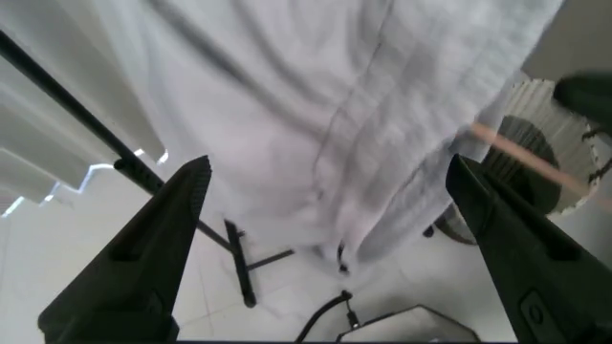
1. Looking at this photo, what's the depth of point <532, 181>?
106.0 cm
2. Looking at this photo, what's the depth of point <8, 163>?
120.6 cm
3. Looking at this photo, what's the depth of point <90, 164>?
143.7 cm
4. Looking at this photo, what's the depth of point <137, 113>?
126.6 cm
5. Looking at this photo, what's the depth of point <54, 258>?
127.8 cm
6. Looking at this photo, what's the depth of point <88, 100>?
110.6 cm
